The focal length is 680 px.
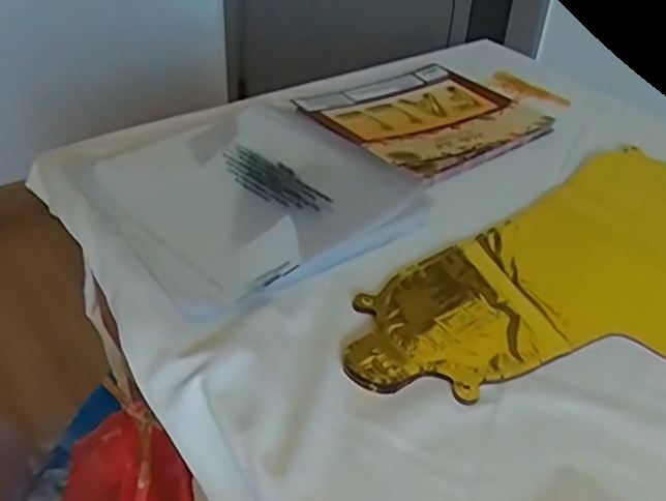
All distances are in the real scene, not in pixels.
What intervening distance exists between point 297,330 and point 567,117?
16.34 inches

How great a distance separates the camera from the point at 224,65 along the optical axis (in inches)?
78.84

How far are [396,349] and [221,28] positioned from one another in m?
1.696

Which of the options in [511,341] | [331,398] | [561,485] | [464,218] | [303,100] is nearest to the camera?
[561,485]

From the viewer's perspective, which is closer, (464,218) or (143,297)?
(143,297)

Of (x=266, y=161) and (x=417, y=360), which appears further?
(x=266, y=161)

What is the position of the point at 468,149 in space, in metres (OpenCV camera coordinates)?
(0.124, -0.092, 0.621)

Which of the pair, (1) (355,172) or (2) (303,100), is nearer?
(1) (355,172)

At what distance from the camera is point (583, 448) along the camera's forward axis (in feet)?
1.226

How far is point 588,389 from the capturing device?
1.342 ft

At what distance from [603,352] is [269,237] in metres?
0.237

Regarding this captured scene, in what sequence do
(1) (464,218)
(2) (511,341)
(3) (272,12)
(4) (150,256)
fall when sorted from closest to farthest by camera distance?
1. (2) (511,341)
2. (4) (150,256)
3. (1) (464,218)
4. (3) (272,12)

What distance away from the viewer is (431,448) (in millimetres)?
371

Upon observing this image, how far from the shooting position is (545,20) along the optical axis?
41.07 inches

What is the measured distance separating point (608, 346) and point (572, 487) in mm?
122

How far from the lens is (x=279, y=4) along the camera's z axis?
172.9 cm

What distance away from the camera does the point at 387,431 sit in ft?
1.242

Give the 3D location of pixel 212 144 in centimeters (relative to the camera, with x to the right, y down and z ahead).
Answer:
(-10.6, -9.3, 60.0)

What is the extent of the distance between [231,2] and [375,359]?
1.743 meters

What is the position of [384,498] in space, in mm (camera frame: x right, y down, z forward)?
(26, 125, 345)

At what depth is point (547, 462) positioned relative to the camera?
0.365 meters

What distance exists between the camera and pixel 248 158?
23.30 inches

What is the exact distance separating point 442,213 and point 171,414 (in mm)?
262
